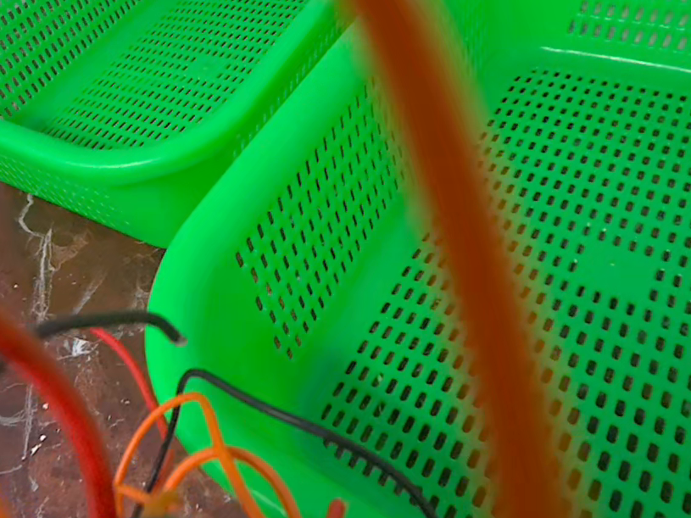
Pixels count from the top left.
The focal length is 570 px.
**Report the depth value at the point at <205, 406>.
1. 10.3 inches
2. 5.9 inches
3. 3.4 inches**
2

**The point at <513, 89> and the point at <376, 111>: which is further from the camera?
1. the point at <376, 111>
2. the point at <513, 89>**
2

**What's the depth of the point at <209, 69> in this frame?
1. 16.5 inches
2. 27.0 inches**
1

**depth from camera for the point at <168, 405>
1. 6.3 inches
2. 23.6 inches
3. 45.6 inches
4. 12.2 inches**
1

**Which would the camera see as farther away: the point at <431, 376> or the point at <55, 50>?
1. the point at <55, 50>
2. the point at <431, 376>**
1

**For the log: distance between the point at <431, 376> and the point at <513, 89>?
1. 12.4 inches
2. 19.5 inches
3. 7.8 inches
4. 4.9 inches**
3

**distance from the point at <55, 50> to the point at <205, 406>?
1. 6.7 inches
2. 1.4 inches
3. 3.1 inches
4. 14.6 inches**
4

